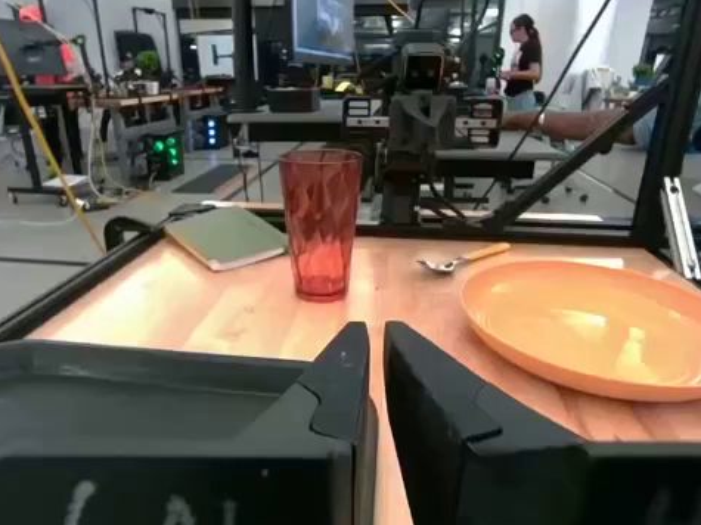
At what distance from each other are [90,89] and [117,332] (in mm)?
4539

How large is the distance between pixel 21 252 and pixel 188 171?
7.897ft

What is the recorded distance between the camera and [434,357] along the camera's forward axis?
0.278 ft

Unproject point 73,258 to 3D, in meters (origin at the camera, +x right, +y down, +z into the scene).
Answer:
(-1.777, -0.024, 2.965)

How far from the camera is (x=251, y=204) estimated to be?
2.912 ft

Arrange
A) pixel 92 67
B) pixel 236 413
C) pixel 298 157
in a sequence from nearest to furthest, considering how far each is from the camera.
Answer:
pixel 236 413 < pixel 298 157 < pixel 92 67

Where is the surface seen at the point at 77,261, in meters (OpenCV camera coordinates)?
(-1.718, -0.005, 2.915)

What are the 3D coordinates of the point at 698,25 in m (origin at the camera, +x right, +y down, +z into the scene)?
(0.439, -0.299, 0.617)

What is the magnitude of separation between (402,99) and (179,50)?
5.33 m

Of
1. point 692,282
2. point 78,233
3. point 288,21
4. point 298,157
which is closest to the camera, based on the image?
point 298,157

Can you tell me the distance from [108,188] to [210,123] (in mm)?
1725

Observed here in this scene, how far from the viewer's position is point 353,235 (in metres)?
0.54

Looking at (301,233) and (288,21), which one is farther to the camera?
(288,21)

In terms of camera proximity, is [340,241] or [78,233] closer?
[340,241]

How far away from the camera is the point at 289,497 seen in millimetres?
35

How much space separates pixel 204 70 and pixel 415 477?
18.546 feet

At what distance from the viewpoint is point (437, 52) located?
0.55 metres

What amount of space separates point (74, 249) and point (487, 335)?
3332 millimetres

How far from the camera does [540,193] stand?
2.365 ft

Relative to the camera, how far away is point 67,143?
431.8cm

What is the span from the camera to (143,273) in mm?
607

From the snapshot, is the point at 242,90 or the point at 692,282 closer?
the point at 692,282

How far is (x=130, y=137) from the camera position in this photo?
4.72m
